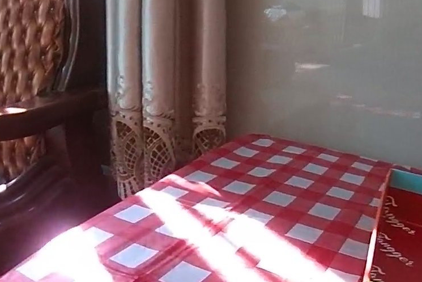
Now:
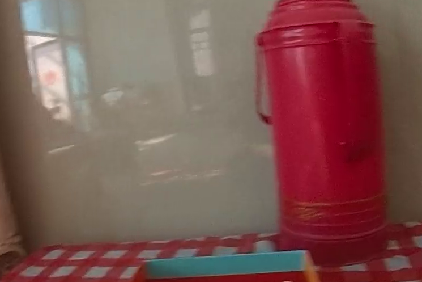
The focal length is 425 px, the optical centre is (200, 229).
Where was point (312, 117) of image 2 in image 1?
out of view
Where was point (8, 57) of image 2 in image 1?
out of view
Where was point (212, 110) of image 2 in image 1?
out of view
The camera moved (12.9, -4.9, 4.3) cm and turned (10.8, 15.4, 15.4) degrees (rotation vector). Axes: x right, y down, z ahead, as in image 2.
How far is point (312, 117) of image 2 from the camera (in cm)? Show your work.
Same point in image 1: out of view, so can't triangulate
Estimated depth ≈ 44.6 cm
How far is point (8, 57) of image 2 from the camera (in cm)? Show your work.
Same point in image 1: out of view, so can't triangulate
Estimated depth ≈ 64.8 cm
